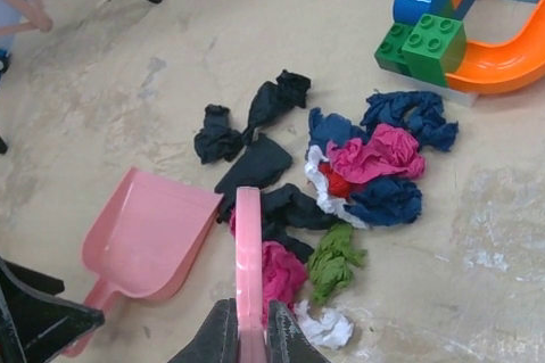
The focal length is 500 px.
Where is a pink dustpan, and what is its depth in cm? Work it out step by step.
Pixel: (154, 222)
Opposite edges: (110, 310), (172, 181)
Size in the image = sqrt((172 - 110)^2 + (310 - 181)^2) = 143 px
True size ≈ 15.0 cm
Distance = focal length * true size / size in the image = 500 * 15.0 / 143 = 52.4 cm
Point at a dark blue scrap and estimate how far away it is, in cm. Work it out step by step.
Pixel: (388, 204)
Opposite edges: (381, 176), (385, 226)
Size in the image = sqrt((385 - 381)^2 + (226 - 176)^2) = 50 px
True size ≈ 3.8 cm
Distance = focal length * true size / size in the image = 500 * 3.8 / 50 = 38.0 cm
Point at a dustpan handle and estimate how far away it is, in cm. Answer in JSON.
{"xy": [102, 295], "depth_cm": 51.4}
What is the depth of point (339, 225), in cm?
40.0
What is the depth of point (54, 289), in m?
0.481
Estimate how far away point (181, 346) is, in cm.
45.5
